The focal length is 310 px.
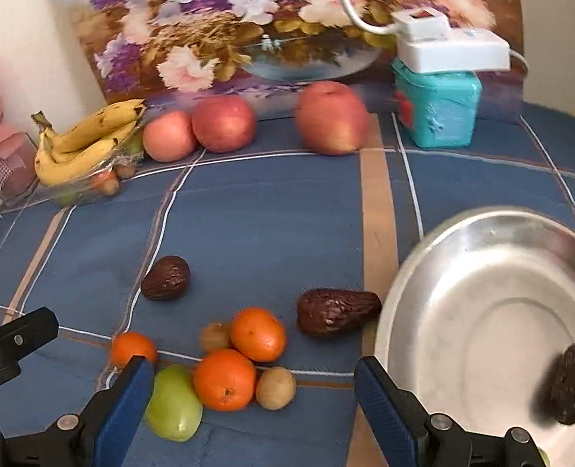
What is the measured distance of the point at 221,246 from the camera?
0.848 ft

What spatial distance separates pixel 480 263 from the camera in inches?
7.80

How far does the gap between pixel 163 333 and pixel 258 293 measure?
0.271ft

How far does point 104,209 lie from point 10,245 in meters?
0.257

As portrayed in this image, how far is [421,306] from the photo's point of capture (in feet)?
0.601

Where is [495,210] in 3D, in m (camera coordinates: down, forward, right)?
(-0.023, 0.191, 0.156)

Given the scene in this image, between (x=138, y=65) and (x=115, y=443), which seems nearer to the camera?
(x=115, y=443)

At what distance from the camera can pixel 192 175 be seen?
0.334 meters

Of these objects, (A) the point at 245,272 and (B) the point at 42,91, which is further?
(B) the point at 42,91

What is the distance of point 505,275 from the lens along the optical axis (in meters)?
0.190

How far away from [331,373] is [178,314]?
12.7 centimetres

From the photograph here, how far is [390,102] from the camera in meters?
0.343

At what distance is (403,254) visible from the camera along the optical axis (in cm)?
21.5

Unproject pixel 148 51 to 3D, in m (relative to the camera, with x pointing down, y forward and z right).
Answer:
(-0.255, 0.332, -0.176)

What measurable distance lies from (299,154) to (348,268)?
0.492 ft

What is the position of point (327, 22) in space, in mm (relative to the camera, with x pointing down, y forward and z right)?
(-244, 289, 53)

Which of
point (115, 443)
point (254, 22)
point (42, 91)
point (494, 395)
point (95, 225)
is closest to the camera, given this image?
point (115, 443)

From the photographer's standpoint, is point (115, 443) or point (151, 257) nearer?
point (115, 443)

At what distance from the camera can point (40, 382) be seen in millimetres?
201

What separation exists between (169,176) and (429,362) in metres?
0.329

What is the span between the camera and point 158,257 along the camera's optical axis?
0.269 metres

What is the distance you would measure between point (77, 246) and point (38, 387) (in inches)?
7.06

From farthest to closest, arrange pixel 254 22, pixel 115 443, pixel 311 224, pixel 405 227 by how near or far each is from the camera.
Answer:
pixel 254 22, pixel 311 224, pixel 405 227, pixel 115 443
